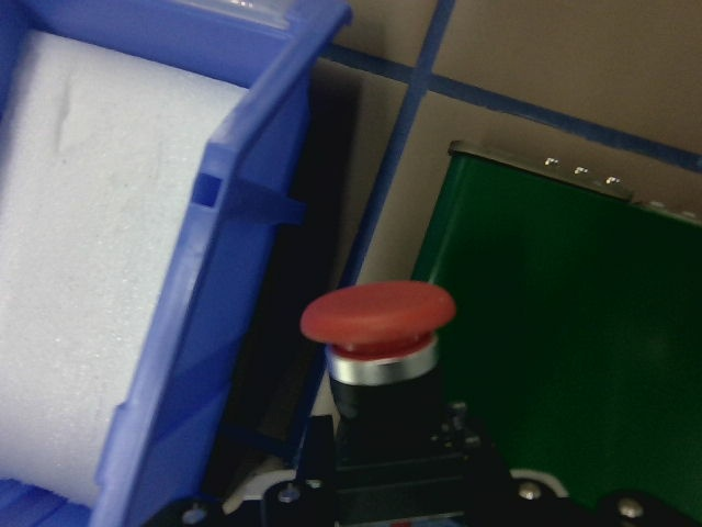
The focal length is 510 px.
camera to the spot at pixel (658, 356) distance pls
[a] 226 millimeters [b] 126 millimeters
a
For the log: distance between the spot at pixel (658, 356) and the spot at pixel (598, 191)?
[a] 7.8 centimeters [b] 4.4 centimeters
a
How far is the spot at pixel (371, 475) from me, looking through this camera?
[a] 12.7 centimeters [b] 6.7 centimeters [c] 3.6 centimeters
a
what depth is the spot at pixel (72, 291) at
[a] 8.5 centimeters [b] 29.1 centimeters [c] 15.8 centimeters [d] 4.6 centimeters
b
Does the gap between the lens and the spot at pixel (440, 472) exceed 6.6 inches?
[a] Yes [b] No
b
